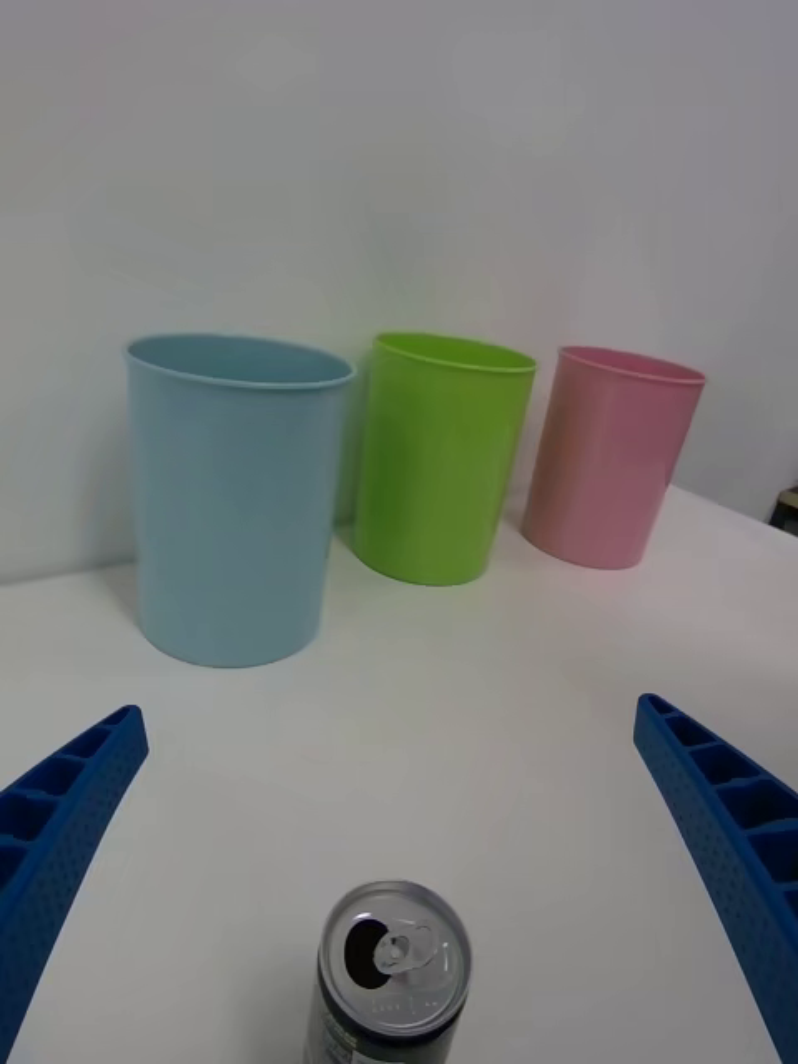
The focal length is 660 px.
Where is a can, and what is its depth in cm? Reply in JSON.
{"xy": [391, 981], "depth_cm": 21.3}
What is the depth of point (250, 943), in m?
0.315
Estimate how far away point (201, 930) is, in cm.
31.8
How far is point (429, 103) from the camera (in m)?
0.602
